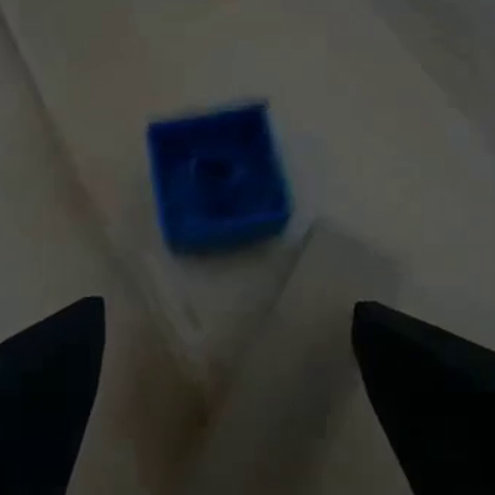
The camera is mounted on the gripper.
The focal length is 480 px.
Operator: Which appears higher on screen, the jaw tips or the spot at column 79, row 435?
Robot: The jaw tips.
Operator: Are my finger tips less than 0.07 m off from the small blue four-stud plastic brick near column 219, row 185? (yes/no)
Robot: Yes.
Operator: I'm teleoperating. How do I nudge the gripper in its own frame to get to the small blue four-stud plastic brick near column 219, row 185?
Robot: Left: 0.003 m; up: 0.023 m; forward: 0.027 m.
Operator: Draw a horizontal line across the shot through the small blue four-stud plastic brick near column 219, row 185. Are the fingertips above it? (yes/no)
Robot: No.
